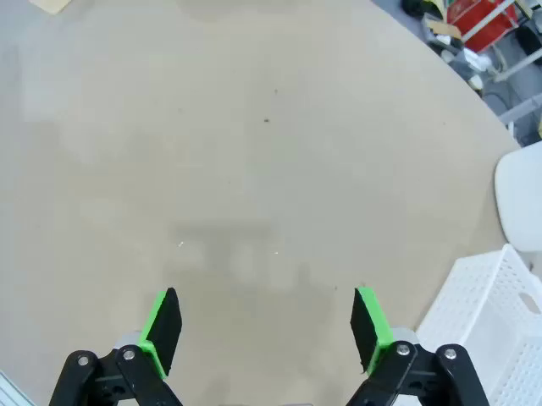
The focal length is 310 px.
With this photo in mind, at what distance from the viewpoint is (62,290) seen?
0.703 feet

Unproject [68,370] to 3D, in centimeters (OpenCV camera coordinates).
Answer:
(-6.5, 5.1, 7.3)

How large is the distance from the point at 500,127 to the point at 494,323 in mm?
260

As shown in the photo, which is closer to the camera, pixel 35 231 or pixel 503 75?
pixel 35 231

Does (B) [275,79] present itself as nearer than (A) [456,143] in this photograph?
Yes

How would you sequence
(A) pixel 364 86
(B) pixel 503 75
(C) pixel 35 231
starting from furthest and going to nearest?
(B) pixel 503 75 → (A) pixel 364 86 → (C) pixel 35 231

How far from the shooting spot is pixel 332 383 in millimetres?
246

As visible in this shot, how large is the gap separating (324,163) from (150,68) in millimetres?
187

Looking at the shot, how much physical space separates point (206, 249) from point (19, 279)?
182 mm

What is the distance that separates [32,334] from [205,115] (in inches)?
10.18

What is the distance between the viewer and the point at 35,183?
220mm

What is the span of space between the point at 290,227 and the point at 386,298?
114 millimetres

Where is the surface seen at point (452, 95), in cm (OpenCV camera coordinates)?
(22.4, -14.3, 31.6)

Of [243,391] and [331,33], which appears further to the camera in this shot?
[331,33]

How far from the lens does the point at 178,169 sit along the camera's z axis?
246 mm

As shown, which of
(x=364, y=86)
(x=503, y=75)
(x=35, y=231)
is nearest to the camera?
(x=35, y=231)

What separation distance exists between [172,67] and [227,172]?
11.7 cm

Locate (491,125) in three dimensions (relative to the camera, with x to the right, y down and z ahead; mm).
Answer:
(293, -113, 324)

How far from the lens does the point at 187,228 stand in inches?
9.52

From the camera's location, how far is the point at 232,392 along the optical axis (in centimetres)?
23.0

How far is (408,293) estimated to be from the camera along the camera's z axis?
26.9 centimetres

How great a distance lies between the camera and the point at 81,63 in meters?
0.241

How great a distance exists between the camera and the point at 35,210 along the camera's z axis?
0.218 metres
